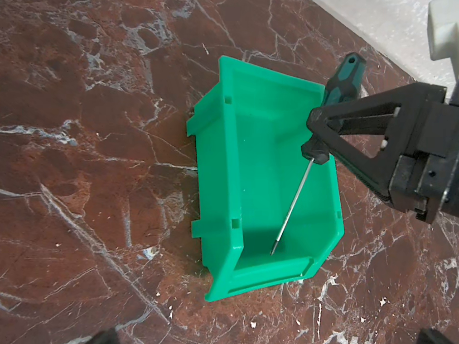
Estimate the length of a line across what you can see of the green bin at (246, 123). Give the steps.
Actual size ≈ 19.0 cm
Edges: (245, 62), (275, 284)
Size in the image = √((275 - 245)² + (284 - 62)²) = 224 px
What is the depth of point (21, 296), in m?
0.205
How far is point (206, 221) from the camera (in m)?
0.263
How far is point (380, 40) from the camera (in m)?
0.577
